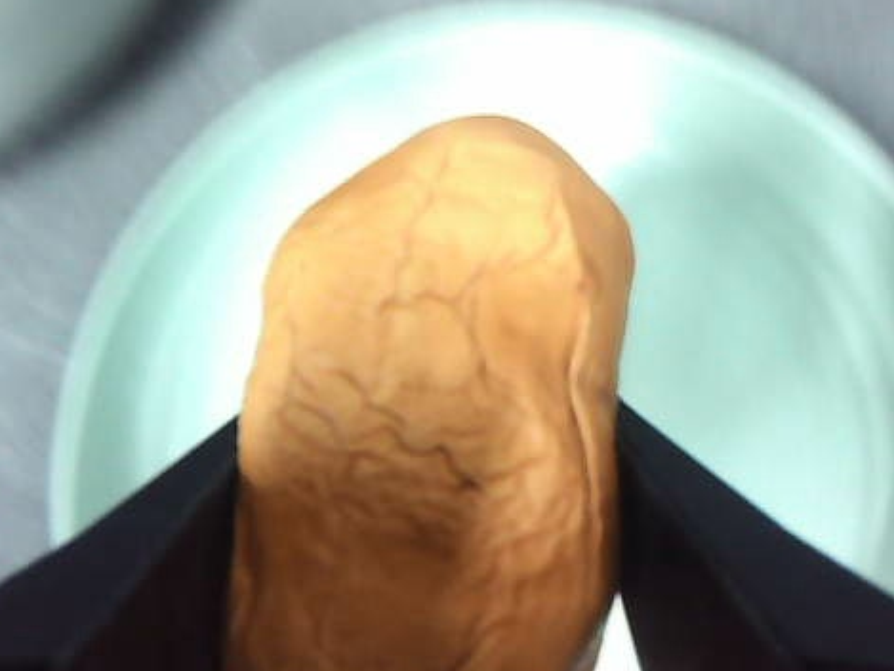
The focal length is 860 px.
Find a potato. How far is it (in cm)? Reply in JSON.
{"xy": [429, 504], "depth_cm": 8.9}
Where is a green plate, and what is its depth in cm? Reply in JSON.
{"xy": [814, 351], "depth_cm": 18.4}
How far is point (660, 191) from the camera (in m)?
0.204
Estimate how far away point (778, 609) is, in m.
0.075
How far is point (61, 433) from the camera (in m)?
0.207
